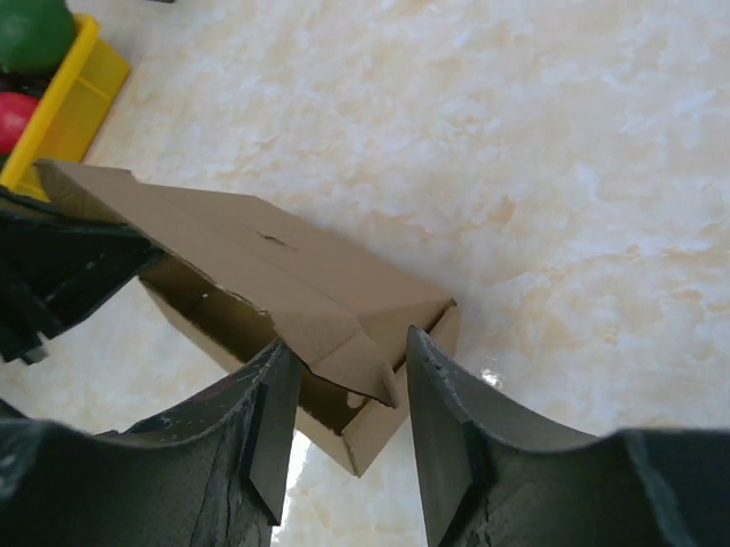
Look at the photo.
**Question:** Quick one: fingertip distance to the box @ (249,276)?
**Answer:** About 43 mm

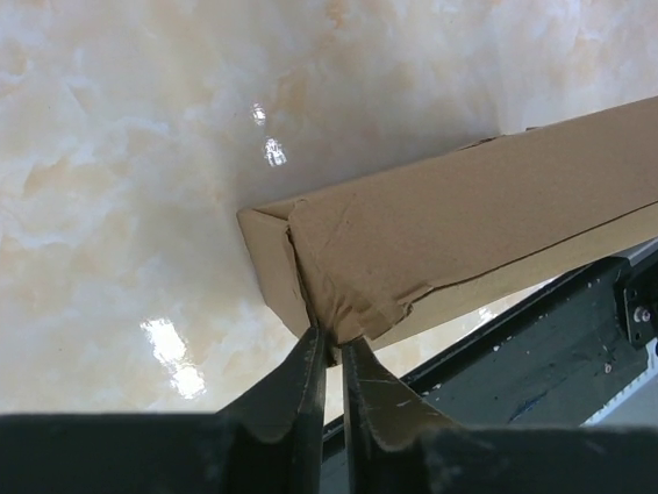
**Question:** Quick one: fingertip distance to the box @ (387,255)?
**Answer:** About 32 mm

